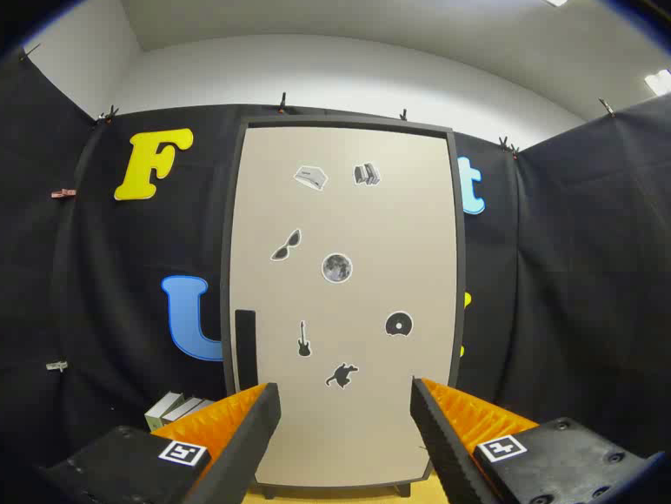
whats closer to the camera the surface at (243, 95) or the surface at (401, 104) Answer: It's the surface at (243, 95).
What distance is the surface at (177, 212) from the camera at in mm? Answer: Looks like 848 mm.
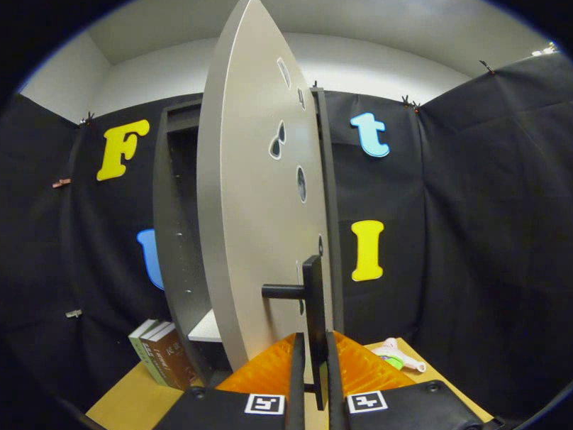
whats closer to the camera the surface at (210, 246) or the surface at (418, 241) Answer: It's the surface at (210, 246).
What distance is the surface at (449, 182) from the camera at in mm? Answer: Looks like 920 mm.
